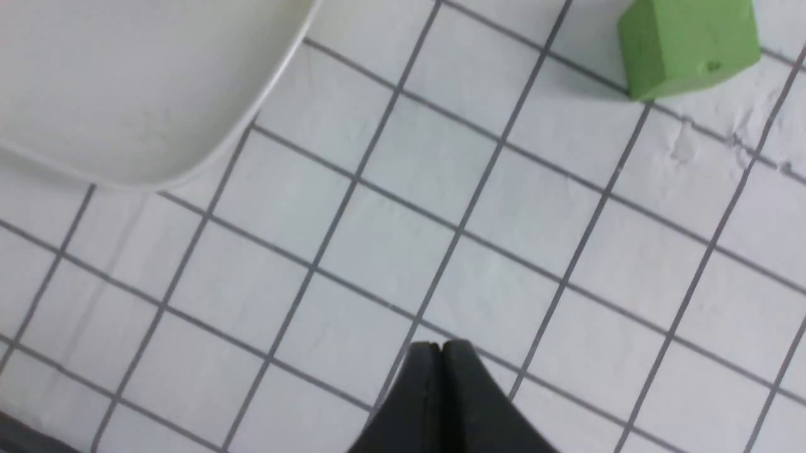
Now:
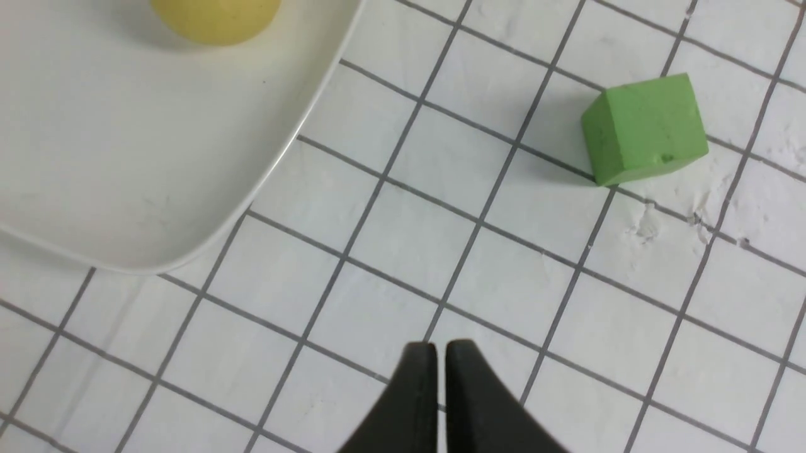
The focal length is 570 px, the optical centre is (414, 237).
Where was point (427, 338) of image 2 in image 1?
[442, 269]
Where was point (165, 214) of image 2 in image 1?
[164, 131]
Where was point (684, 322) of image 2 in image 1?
[714, 254]
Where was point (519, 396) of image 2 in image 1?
[537, 326]
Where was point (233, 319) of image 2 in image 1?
[240, 244]
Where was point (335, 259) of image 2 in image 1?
[346, 181]
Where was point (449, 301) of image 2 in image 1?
[467, 227]
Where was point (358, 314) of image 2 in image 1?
[371, 240]
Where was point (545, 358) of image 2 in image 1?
[565, 290]
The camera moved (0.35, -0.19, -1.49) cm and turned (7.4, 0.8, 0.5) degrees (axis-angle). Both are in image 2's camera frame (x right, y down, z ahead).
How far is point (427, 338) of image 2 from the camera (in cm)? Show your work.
Match in image 1: (442, 269)
Lens distortion: small
Corrected for the turn = (442, 269) rotated by (-7.4, -0.8, -0.5) degrees = (435, 344)
Parallax in x = 435 − 427 = 8 px, too small to triangulate
Depth by eye ≈ 25.1 cm
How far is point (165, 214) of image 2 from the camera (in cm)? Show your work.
Match in image 1: (164, 131)
Lens distortion: small
Corrected for the turn = (164, 131) rotated by (-7.4, -0.8, -0.5) degrees = (158, 208)
Parallax in x = 158 − 165 = -7 px, too small to triangulate
Depth by eye ≈ 24.9 cm
